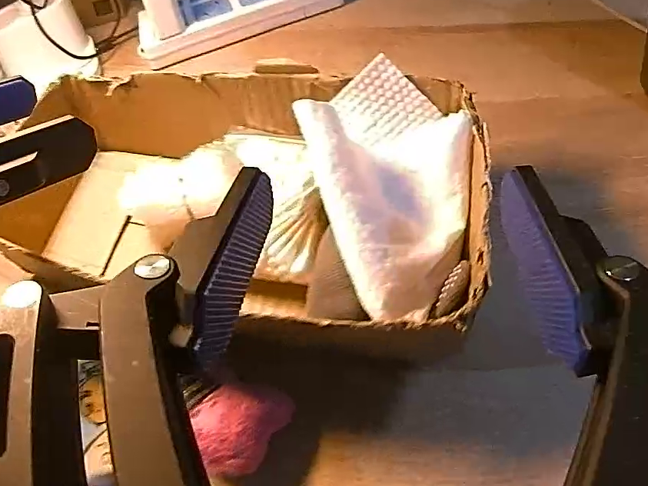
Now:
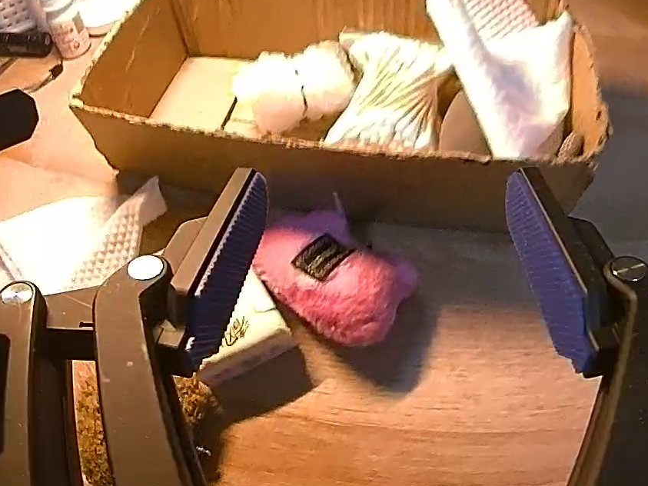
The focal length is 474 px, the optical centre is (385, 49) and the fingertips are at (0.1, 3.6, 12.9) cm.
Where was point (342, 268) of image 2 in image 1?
[204, 405]
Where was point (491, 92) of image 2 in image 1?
[354, 227]
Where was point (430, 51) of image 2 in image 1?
[307, 163]
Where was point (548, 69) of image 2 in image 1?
[441, 180]
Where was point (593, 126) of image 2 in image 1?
[474, 269]
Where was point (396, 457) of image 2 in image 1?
out of view
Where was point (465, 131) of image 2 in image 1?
[334, 265]
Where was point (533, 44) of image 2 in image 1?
[426, 149]
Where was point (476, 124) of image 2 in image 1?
[342, 262]
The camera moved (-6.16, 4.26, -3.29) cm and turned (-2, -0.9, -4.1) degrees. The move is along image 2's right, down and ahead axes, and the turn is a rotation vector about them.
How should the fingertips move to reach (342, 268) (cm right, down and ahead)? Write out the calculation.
Match in image 1: (204, 405)
Lens distortion: too large to triangulate
Estimated depth ≈ 17.8 cm
Right of the camera ≈ -1.8 cm
Down from the camera ≈ 8.9 cm
Offset = (right, down, depth) − fingertips = (-1.8, 8.9, 17.8) − (0.1, 3.6, 12.9) = (-1.9, 5.3, 4.9) cm
Between the fingers? no
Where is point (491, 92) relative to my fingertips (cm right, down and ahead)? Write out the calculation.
Match in image 1: (354, 227)
Lens distortion: small
Corrected for the turn = (354, 227) rotated by (2, 0.9, 4.1) degrees = (350, 206)
Shift in x = 350 − 491 = -141 px
Pixels from centre = 350 − 385 = -35 px
Depth = (focal length × move right − pixels from centre × move ahead) ÷ shift = (474 × (-6.16) − (-35) × (-3.29)) ÷ (-141) = (-2919.84 − 115.15) ÷ (-141) = -3034.99 ÷ (-141) = 21.5 cm
Right of the camera = (x − centre x) × depth ÷ focal length = (491 − 385) × 21.5 ÷ 474 = 4.8 cm
Down from the camera = (y − centre y) × depth ÷ focal length = (92 − 49) × 21.5 ÷ 474 = 2.0 cm
Offset = (right, down, depth) − fingertips = (4.8, 2.0, 21.5) − (0.1, 3.6, 12.9) = (4.7, -1.6, 8.6) cm
Between the fingers? no
